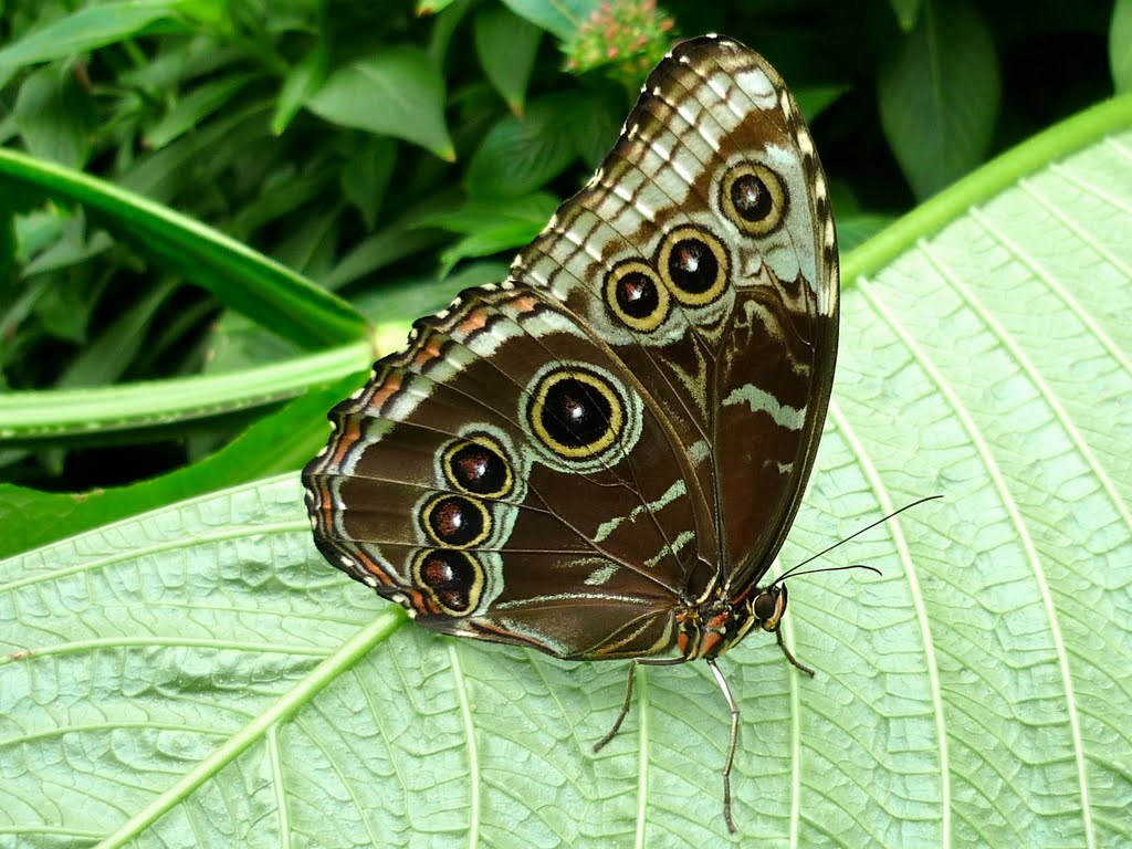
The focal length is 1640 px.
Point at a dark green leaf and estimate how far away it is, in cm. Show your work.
Pixel: (389, 97)
Endpoints: (325, 82), (442, 112)
Apparent span = sqrt((442 - 325)^2 + (112 - 82)^2) = 121 px
True span ≈ 3.2 cm
Distance = focal length * true span / apparent span = 1640 * 3.2 / 121 = 43.4 cm
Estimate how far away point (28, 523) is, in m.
0.402
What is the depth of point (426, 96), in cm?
43.1
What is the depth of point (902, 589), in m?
0.372
